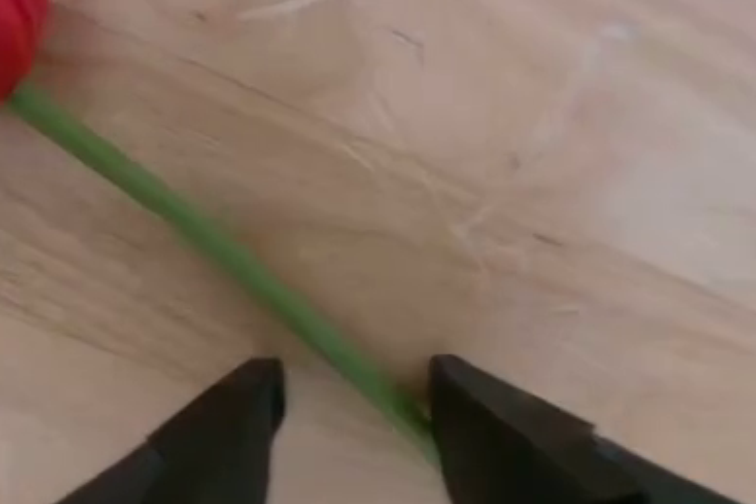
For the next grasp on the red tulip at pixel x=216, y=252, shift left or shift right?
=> left
